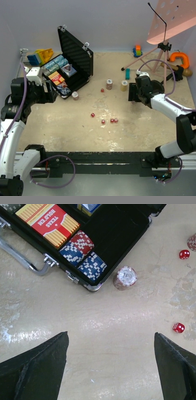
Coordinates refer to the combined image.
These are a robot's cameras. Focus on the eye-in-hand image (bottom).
[request] What's the fingertip-to-target distance if the target is the orange-red card box near 51,220?
[reply] 0.280 m
[request] What lateral correction lines the TCP up with the black briefcase near 121,228?
[reply] 0.010 m to the right
[request] What distance is the black briefcase near 121,228 from the camera at?
[reply] 0.383 m
